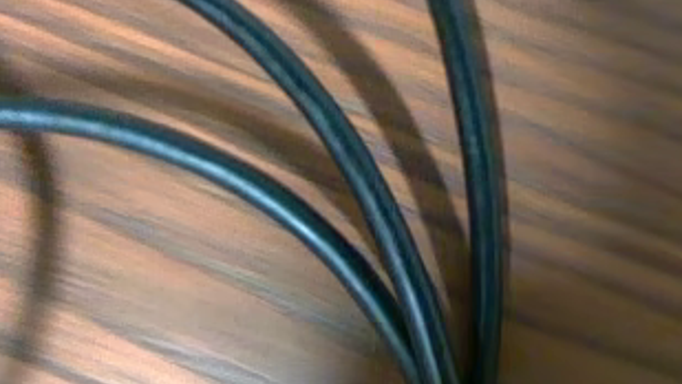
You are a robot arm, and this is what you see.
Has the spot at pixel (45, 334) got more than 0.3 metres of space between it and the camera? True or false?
False
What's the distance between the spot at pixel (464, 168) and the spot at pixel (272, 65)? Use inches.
1.2
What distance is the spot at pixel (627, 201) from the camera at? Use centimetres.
9.9
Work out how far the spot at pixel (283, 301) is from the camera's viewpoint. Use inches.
4.1
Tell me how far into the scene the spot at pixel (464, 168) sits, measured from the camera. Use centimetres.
10.3
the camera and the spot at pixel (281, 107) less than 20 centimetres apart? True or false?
True
